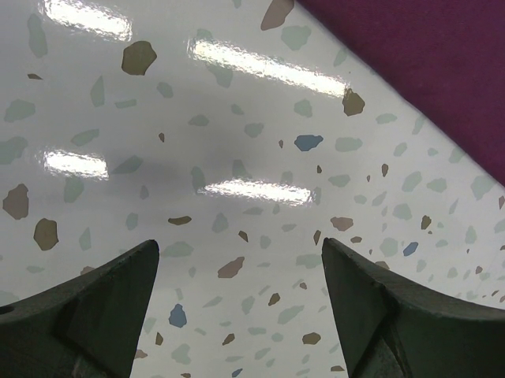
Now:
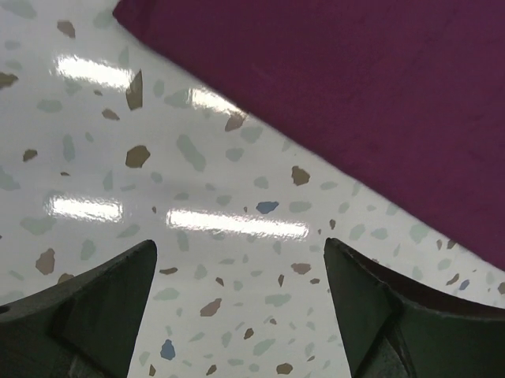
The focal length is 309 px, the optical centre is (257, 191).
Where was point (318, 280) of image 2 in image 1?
[360, 239]
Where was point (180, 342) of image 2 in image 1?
[192, 308]
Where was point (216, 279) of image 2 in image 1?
[239, 232]
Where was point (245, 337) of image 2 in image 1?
[270, 303]
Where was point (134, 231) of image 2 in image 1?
[135, 165]
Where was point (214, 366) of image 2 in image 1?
[231, 335]
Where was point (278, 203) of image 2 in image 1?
[322, 138]
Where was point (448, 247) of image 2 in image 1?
out of view
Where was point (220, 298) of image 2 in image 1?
[243, 257]
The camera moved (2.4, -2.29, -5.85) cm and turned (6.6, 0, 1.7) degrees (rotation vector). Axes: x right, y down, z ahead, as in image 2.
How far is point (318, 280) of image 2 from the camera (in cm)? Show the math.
Match in image 1: (360, 239)
Lens distortion: small
Corrected for the turn = (360, 239) rotated by (-6.6, 0, -1.7) degrees = (364, 273)
Disparity in x = 364 - 318 = 46 px
Pixels from centre = 364 - 257 = 107 px
Depth = (focal length * move right - pixels from centre * move ahead) / disparity = (309 * 2.4 - 107 * (-5.85)) / 46 = (741.6 - (-625.95)) / 46 = 1367.55 / 46 = 29.7 cm
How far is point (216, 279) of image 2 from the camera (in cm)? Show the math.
Match in image 1: (239, 232)
Lens distortion: small
Corrected for the turn = (239, 232) rotated by (-6.6, 0, -1.7) degrees = (240, 269)
Disparity in x = 240 - 216 = 24 px
Pixels from centre = 240 - 257 = -17 px
Depth = (focal length * move right - pixels from centre * move ahead) / disparity = (309 * 2.4 - (-17) * (-5.85)) / 24 = (741.6 - 99.45) / 24 = 642.15 / 24 = 26.8 cm
